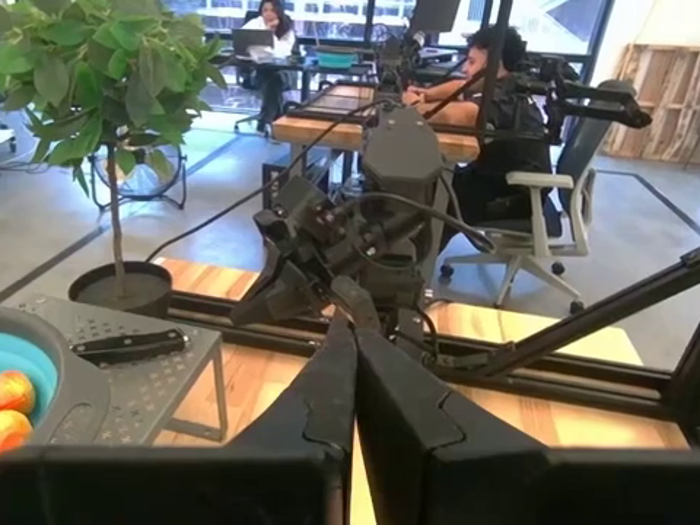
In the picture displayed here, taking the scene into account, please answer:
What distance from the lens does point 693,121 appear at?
423.4 centimetres

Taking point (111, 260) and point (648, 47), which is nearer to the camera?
point (111, 260)

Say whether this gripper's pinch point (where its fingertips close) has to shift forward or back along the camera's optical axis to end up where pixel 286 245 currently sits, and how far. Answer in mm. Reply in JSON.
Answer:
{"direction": "forward", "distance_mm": 318}

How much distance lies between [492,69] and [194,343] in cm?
159.5

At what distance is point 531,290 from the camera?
8.016ft

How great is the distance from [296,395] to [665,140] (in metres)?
5.252

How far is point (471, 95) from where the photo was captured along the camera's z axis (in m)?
1.807

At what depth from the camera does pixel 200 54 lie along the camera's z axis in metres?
0.434

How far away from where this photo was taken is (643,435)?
0.548 meters

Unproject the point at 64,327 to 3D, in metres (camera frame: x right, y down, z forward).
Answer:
(-0.264, 0.060, 0.417)

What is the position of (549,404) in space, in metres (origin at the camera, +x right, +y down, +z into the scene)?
(0.236, 0.170, 0.578)

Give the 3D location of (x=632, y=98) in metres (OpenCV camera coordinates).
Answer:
(0.931, -0.543, 1.627)

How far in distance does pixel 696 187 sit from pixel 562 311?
2738 mm

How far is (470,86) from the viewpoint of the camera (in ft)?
5.872

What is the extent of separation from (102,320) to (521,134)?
1.648 metres

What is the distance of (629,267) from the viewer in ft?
9.015

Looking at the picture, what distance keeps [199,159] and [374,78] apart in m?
2.242

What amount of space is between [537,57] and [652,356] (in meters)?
1.292

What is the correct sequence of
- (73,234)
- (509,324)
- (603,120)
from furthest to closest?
1. (73,234)
2. (603,120)
3. (509,324)

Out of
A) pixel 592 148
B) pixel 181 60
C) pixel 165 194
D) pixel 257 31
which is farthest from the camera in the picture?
pixel 257 31

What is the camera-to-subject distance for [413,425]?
0.064m

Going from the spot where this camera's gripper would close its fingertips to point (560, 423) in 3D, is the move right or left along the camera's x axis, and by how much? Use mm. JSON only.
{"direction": "right", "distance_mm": 237}

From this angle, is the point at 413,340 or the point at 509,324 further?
the point at 509,324

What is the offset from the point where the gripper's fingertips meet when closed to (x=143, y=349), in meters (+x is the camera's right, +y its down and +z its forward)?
(-0.178, 0.054, 0.278)

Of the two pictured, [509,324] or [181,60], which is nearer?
[181,60]

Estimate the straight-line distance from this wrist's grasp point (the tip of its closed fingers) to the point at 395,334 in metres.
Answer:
0.479

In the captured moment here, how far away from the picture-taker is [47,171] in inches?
134.20
